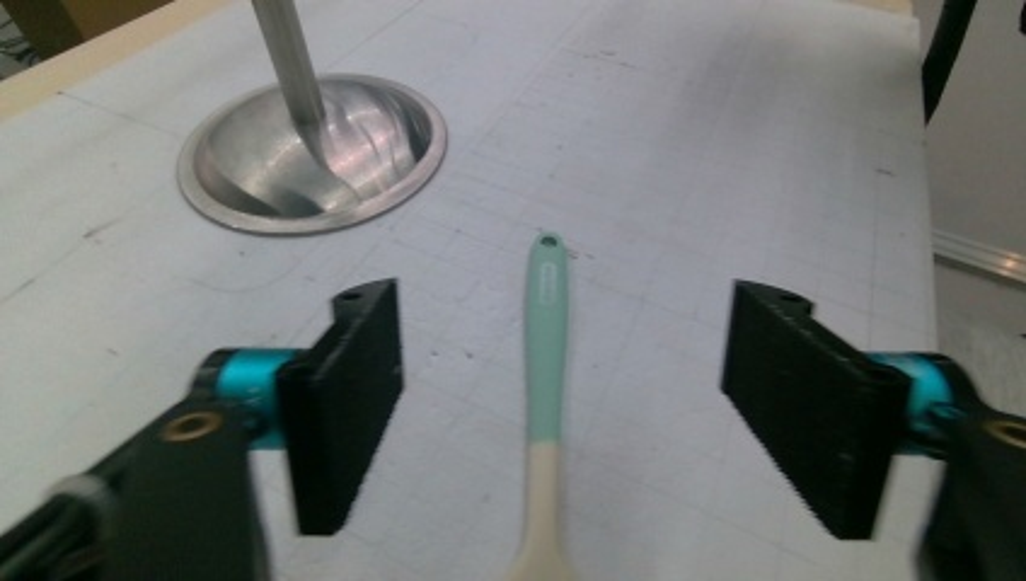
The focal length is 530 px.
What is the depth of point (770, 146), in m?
0.314
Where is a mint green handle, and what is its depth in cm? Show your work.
Pixel: (545, 267)
Endpoints: (526, 337), (565, 337)
Span in pixels = 565 - 526 = 39 px
Physical span: about 1.7 cm
Distance from the camera = focal length * physical span / span in pixels = 530 * 1.7 / 39 = 23.1 cm
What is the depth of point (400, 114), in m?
0.317
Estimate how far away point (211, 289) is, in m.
0.236
